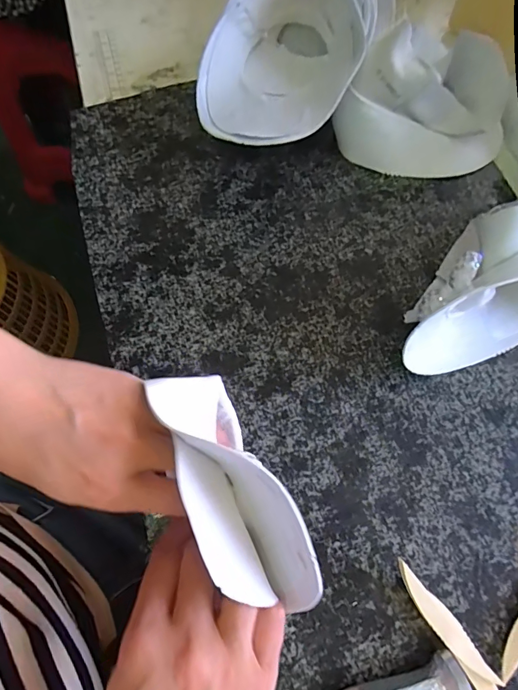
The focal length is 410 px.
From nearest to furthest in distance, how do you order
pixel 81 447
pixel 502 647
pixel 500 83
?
pixel 81 447 → pixel 502 647 → pixel 500 83

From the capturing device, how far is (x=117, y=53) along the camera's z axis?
1.543 feet

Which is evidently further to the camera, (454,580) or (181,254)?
(181,254)

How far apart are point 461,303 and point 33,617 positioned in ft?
1.163

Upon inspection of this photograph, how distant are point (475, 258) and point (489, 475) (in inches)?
5.97

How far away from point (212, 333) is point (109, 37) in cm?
39.4

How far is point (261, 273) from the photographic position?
0.348 meters

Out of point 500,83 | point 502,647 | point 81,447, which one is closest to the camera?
point 81,447

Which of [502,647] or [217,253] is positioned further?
[217,253]

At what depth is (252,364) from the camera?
317mm

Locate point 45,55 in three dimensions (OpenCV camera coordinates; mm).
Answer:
(-523, -706, 1018)

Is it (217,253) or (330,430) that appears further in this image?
(217,253)

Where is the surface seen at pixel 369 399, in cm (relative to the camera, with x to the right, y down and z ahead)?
(8.3, 4.1, 31.0)

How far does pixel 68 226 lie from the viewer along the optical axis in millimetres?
1317

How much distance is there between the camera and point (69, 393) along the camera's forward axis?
20.9 centimetres

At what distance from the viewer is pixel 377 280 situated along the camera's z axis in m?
0.348

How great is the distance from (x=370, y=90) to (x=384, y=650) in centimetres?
40.3

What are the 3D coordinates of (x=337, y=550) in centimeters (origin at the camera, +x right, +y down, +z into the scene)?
(5.2, 13.7, 26.9)

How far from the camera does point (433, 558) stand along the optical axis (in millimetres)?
269

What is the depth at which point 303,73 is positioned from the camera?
1.220 ft

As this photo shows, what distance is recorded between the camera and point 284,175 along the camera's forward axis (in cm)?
38.7

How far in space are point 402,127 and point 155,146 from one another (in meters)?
0.225

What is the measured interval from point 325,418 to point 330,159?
9.72 inches
